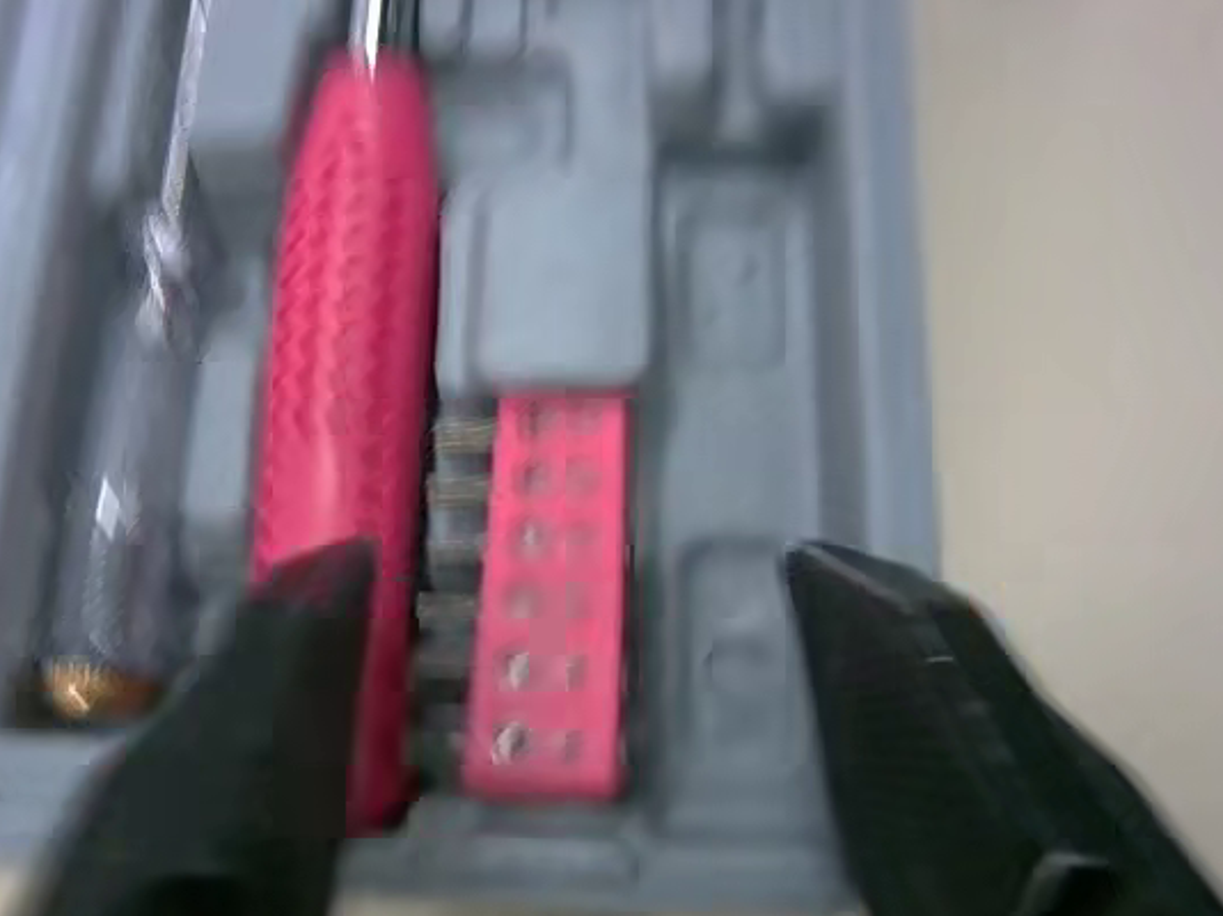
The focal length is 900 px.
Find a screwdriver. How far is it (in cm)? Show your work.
Pixel: (349, 358)
Edges: (263, 389), (428, 398)
Size in the image = sqrt((428 - 263)**2 + (398 - 389)**2) = 165 px
Actual size ~ 2.1 cm
Depth = focal length * actual size / size in the image = 900 * 2.1 / 165 = 11.5 cm
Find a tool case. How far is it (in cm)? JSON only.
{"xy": [674, 136], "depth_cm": 12.6}
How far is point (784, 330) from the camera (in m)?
0.120
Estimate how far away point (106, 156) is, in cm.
13.1
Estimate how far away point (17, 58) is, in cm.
13.2
